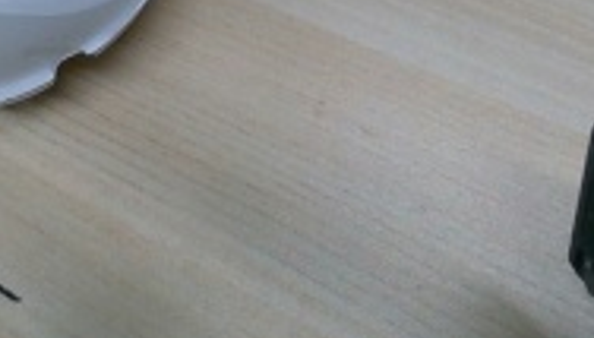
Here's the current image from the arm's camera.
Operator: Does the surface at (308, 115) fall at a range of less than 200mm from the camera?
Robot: Yes
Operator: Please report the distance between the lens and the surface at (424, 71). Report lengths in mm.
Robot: The surface at (424, 71) sits about 138mm away.
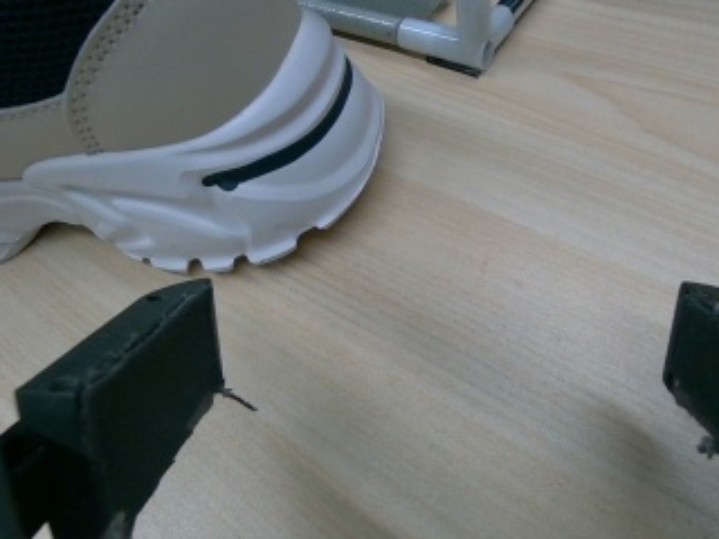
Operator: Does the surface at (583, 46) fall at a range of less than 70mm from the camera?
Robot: No
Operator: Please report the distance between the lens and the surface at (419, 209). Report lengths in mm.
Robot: The surface at (419, 209) sits about 145mm away.
